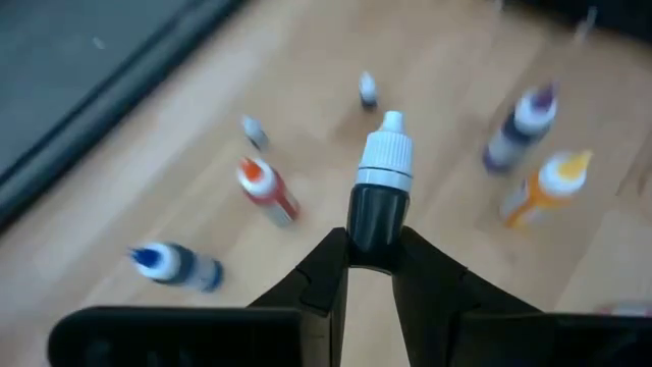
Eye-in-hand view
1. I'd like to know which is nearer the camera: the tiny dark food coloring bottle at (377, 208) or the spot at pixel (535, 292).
The tiny dark food coloring bottle at (377, 208).
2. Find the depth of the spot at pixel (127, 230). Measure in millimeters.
370 mm.
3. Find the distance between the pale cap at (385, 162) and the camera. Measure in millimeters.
102 mm.
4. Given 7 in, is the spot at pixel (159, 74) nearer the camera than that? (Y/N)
N.
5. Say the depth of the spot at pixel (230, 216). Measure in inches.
14.3 in.
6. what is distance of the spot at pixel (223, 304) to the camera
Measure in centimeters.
32.9 cm.
